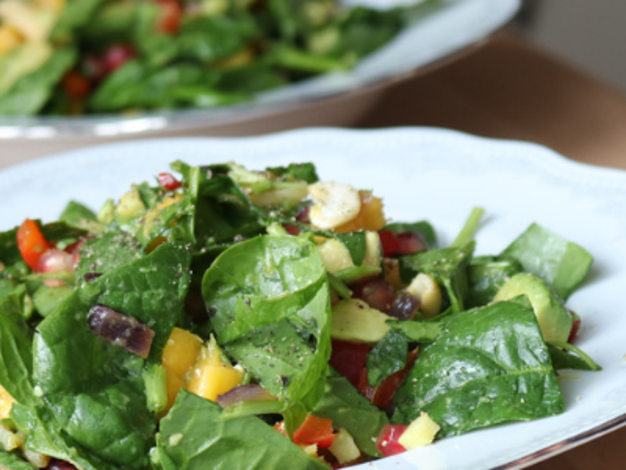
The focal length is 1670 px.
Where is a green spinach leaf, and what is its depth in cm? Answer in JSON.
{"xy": [482, 372], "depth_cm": 38.6}
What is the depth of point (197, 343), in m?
0.403
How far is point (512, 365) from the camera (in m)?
0.381
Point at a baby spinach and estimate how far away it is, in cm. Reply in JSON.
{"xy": [274, 315], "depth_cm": 38.9}
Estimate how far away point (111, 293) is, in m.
0.396
